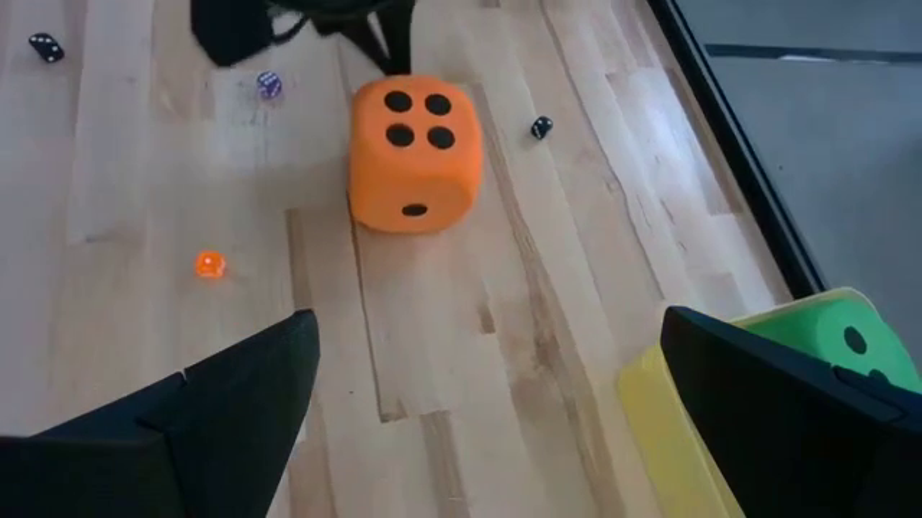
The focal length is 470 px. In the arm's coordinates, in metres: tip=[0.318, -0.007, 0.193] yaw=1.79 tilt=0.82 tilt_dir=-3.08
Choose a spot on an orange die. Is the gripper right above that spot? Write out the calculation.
Orange die: pixel (418, 141)
Spot straight below the gripper: (419, 427)
Error right in the image ≈ -0.017 m
Error up in the image ≈ 0.141 m
Image right, in the arm's axes = (cos(yaw), sin(yaw)) = (cos(1.79), sin(1.79)) = (-0.217, 0.976)
Image up, in the arm's axes = (-sin(yaw), cos(yaw)) = (-0.976, -0.217)
Move = error right · image right + error up · image up = -0.017 · (-0.217, 0.976) + 0.141 · (-0.976, -0.217) = (-0.134, -0.047) m
Goal = tip + move = (0.318, -0.007) + (-0.134, -0.047) = (0.184, -0.054) m
Length of the move = √((-0.134)² + (-0.047)²) = 0.142 m
Lined up (within 0.02 m)? 0.142 ≥ 0.02, so no
